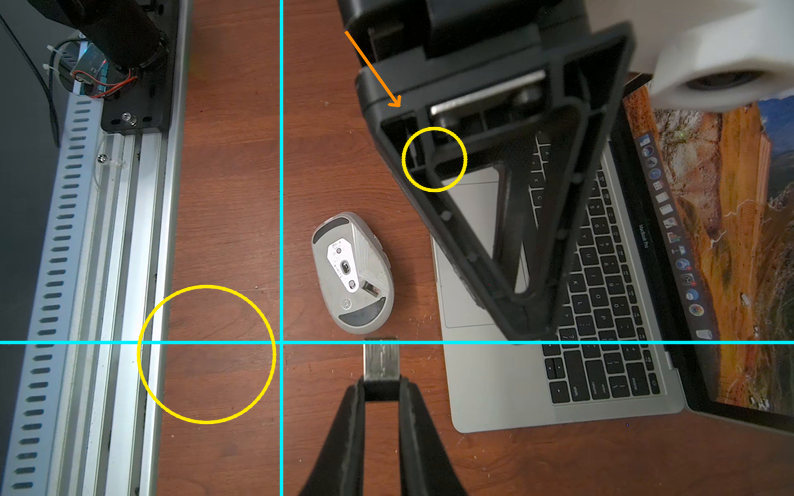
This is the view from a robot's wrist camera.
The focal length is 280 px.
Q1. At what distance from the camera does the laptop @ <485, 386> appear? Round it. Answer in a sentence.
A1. The depth is 26 centimetres.

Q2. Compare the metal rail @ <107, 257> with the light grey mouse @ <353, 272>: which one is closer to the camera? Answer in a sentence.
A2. The light grey mouse is in front.

